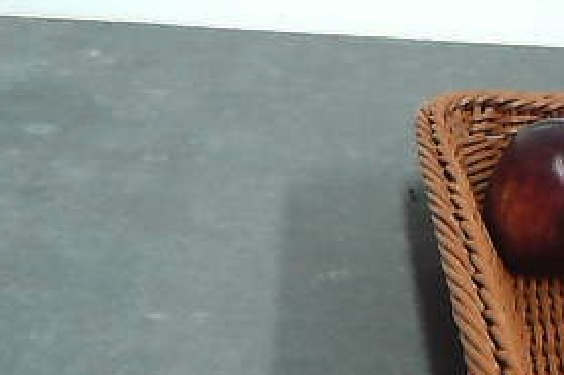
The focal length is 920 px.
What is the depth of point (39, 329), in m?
0.359
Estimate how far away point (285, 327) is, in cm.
37.0
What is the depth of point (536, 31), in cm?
72.0
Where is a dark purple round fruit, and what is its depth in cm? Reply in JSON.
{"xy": [562, 189], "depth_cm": 36.5}
